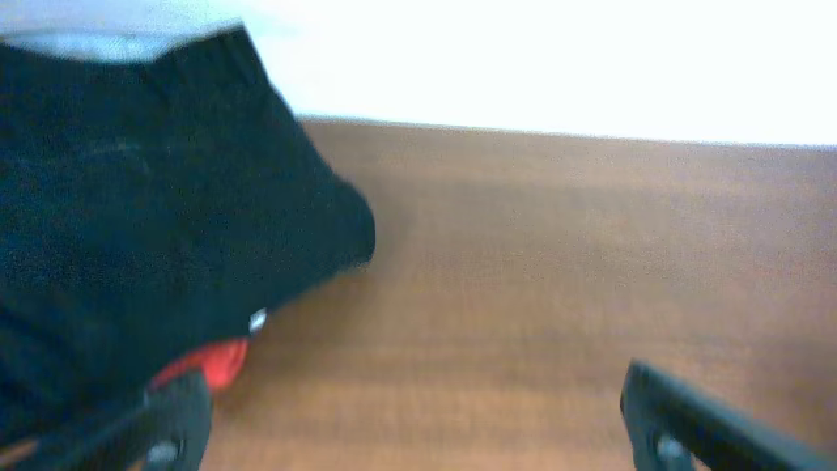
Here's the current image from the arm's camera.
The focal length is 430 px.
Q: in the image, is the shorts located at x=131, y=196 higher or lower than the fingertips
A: The shorts located at x=131, y=196 is higher in the image.
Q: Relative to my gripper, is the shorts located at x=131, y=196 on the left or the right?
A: Left, judging by the image.
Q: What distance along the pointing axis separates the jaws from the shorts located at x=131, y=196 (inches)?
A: It's 6.1 in.
